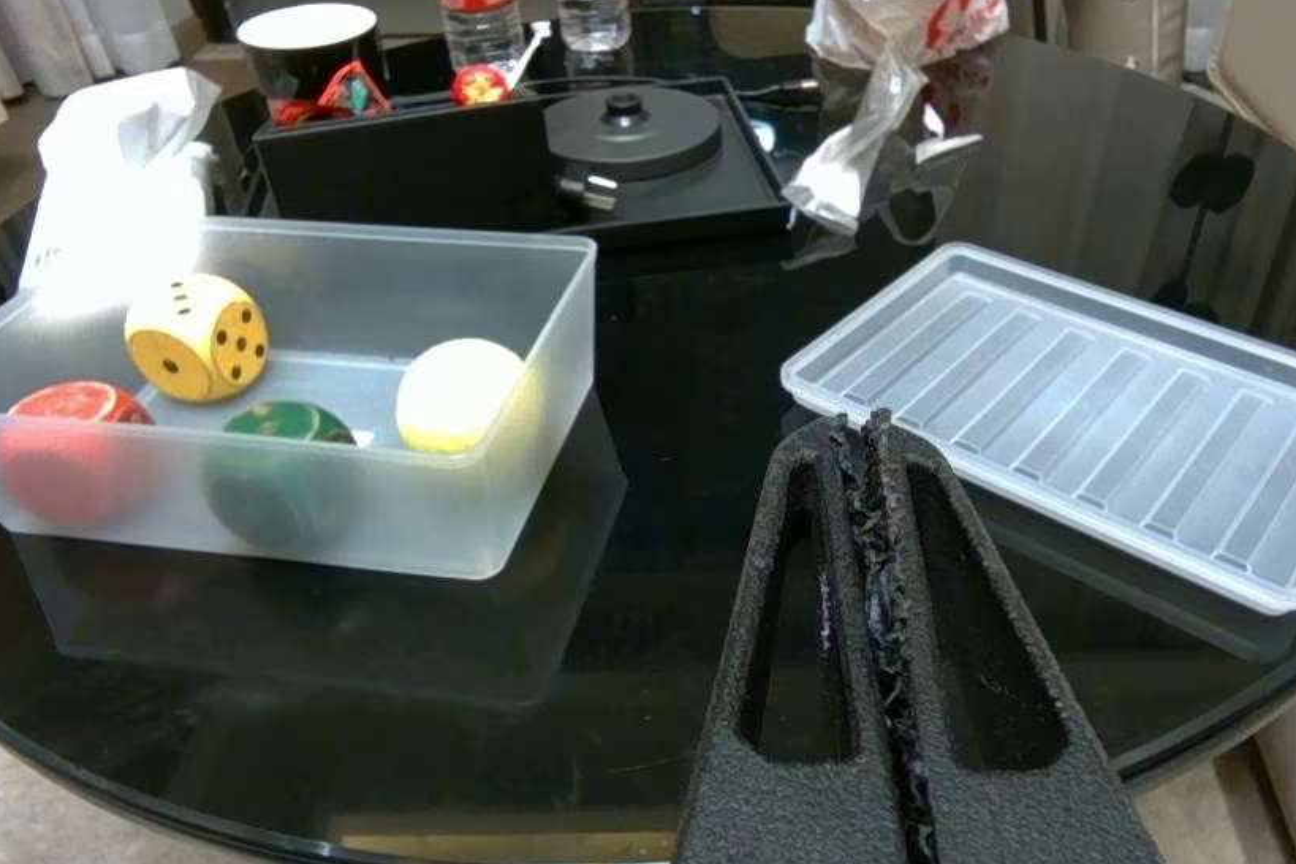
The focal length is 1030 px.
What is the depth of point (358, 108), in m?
0.64
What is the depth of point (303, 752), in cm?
37.3
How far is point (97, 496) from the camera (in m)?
0.43
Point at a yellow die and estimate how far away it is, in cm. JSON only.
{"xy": [197, 336], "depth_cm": 49.6}
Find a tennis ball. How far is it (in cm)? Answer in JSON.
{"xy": [461, 394], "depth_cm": 44.0}
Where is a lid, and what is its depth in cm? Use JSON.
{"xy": [1102, 416], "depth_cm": 51.1}
